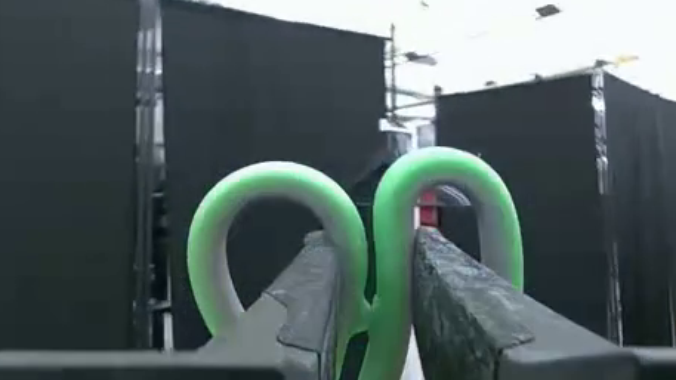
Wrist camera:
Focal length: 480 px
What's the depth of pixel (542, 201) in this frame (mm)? Somewhere near 2265 millimeters.
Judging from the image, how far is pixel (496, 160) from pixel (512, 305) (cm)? Somewhere around 242.1 centimeters.
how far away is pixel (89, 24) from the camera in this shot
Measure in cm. About 116.5 centimeters from the camera.
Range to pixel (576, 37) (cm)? About 359.5 centimeters from the camera.
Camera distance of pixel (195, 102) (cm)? That's 133.4 centimeters.
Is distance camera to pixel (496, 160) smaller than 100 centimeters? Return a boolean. false
